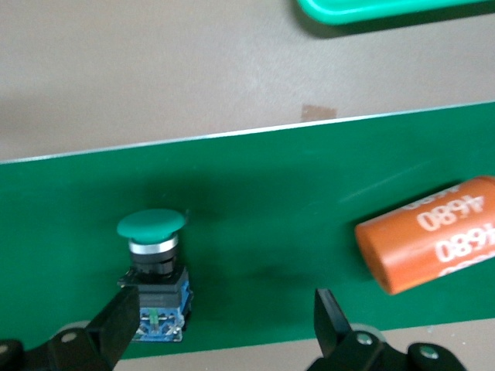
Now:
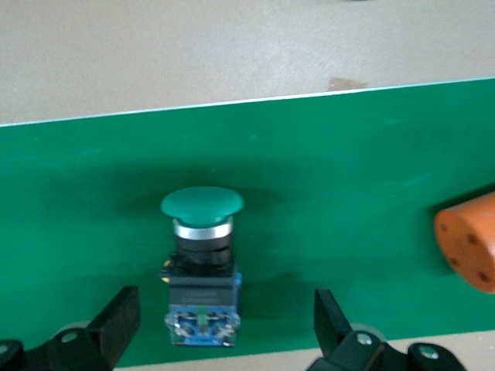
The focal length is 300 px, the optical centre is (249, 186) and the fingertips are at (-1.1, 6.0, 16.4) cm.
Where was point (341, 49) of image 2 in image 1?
[311, 80]
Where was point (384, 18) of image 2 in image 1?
[349, 53]
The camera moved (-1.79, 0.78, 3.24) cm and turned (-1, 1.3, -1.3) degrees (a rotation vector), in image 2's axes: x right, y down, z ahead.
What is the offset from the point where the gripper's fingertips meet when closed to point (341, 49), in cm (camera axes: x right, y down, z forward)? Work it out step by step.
Same point in image 1: (311, 80)
Lens distortion: small
Corrected for the turn = (311, 80) rotated by (1, -1.3, 1.3) degrees = (307, 76)
Shift in x = 307 - 341 = -34 px
Pixels from centre = 307 - 249 = 58 px
Depth = (focal length * move right - pixels from centre * move ahead) / shift = (300 * (-1.79) - 58 * 3.24) / (-34) = (-537 - 187.92) / (-34) = -724.92 / (-34) = 21.3 cm
Right of the camera ≈ 6.6 cm
Down from the camera ≈ -9.9 cm
From the fingertips = (right, down, depth) - fingertips = (6.6, -9.9, 21.3) - (-1.1, 6.0, 16.4) = (7.7, -15.9, 4.9) cm
Between the fingers? no
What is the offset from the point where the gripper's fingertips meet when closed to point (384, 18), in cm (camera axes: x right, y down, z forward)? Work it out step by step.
Same point in image 1: (349, 53)
Lens distortion: small
Corrected for the turn = (349, 53) rotated by (1, -1.3, 1.3) degrees = (345, 50)
Shift in x = 345 - 384 = -39 px
Pixels from centre = 345 - 249 = 96 px
Depth = (focal length * move right - pixels from centre * move ahead) / shift = (300 * (-1.79) - 96 * 3.24) / (-39) = (-537 - 311.04) / (-39) = -848.04 / (-39) = 21.7 cm
Right of the camera ≈ 9.9 cm
Down from the camera ≈ -12.3 cm
From the fingertips = (right, down, depth) - fingertips = (9.9, -12.3, 21.7) - (-1.1, 6.0, 16.4) = (11.0, -18.3, 5.3) cm
Between the fingers? no
